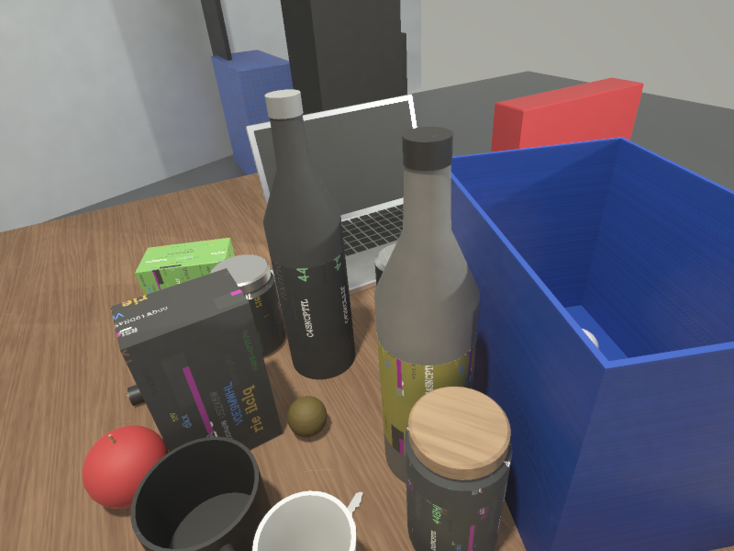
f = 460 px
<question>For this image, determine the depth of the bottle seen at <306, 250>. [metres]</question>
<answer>Looks like 0.433 m.</answer>
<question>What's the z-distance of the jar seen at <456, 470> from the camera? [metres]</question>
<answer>That's 0.280 m.</answer>
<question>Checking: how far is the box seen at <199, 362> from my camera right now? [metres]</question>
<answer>The box seen at <199, 362> sits about 0.377 m away.</answer>
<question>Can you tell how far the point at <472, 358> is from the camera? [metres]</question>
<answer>0.348 m.</answer>
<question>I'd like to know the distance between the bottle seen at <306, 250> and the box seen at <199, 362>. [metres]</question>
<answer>approx 0.135 m</answer>
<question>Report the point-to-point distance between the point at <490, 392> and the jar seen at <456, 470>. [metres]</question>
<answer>They're about 0.128 m apart.</answer>
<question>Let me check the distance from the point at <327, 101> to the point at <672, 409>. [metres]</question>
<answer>I'd say 1.906 m.</answer>
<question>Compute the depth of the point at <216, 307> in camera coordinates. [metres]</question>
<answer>0.372 m or so.</answer>
